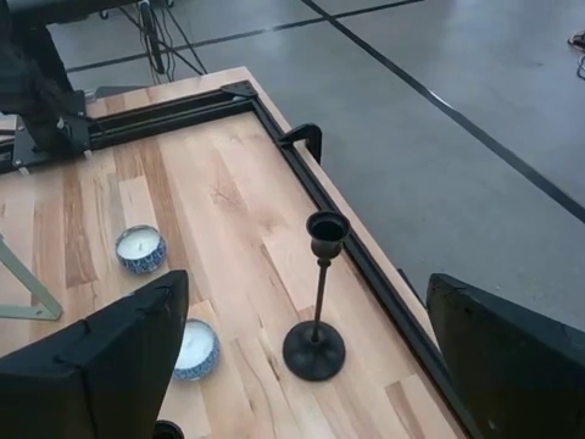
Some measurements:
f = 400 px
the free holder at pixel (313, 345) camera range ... 421 mm.
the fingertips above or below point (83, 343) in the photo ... Above.
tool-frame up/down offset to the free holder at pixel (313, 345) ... Down by 217 mm.
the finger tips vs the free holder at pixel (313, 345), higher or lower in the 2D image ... Higher.
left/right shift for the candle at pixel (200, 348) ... Left by 87 mm.
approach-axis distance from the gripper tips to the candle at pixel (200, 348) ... 243 mm.
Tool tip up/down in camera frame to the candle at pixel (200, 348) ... Down.
